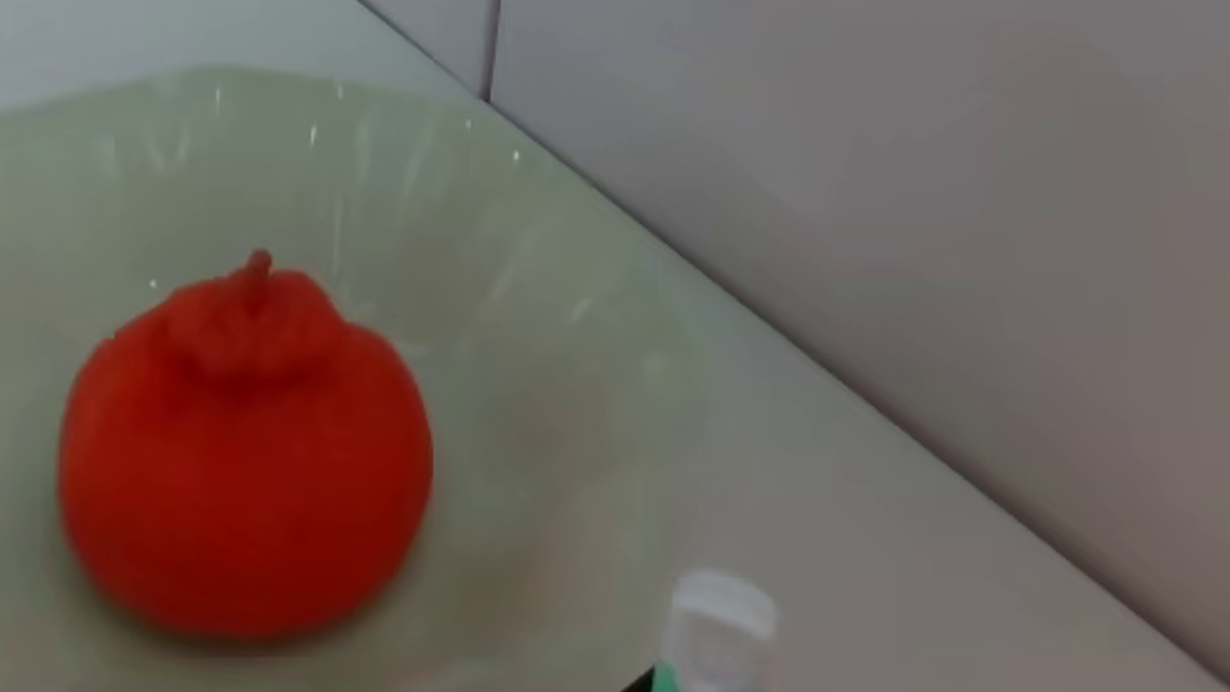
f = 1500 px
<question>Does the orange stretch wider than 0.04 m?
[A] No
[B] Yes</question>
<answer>[B]</answer>
